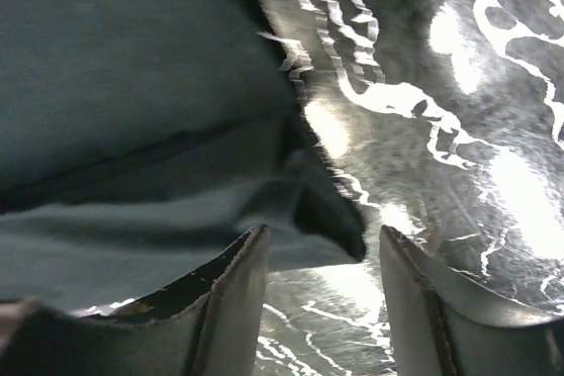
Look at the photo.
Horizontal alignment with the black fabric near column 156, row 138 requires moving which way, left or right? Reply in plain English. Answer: For the black fabric near column 156, row 138, it's left.
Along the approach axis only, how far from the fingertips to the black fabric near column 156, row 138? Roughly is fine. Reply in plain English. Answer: About 5 cm.
